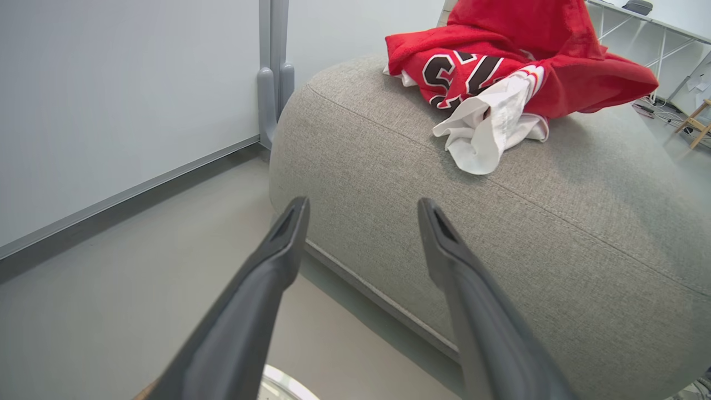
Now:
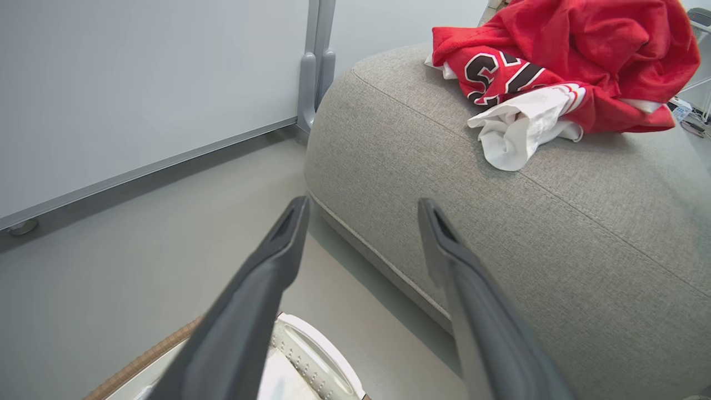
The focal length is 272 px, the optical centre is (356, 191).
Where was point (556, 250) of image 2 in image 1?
[537, 258]
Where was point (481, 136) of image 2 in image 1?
[448, 146]
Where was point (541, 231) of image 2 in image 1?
[520, 240]
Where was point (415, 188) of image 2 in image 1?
[386, 205]
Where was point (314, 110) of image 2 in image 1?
[275, 127]
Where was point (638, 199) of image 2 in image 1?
[611, 195]
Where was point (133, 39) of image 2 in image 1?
[60, 69]
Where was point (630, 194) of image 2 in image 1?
[603, 192]
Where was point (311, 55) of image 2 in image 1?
[267, 70]
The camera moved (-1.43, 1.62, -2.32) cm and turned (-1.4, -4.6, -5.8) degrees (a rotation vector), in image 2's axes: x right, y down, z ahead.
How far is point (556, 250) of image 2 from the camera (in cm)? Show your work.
Same point in image 1: (537, 258)
Lens distortion: small
With the camera's turn undone = (537, 258) rotated by (1.4, 4.6, 5.8) degrees = (561, 275)
Shift in y = 275 - 250 = 25 px
Pixels from centre = 275 - 191 = 84 px
Depth = (focal length · move down - pixels from centre · move ahead) / shift = (272 · 1.62 - 84 · (-2.32)) / 25 = (440.64 - (-194.88)) / 25 = 635.52 / 25 = 25.4 cm
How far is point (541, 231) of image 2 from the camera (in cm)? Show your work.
Same point in image 1: (520, 240)
Lens distortion: small
With the camera's turn undone = (520, 240) rotated by (1.4, 4.6, 5.8) degrees = (545, 254)
Shift in y = 254 - 231 = 23 px
Pixels from centre = 254 - 191 = 63 px
Depth = (focal length · move down - pixels from centre · move ahead) / shift = (272 · 1.62 - 63 · (-2.32)) / 23 = (440.64 - (-146.16)) / 23 = 586.8 / 23 = 25.5 cm
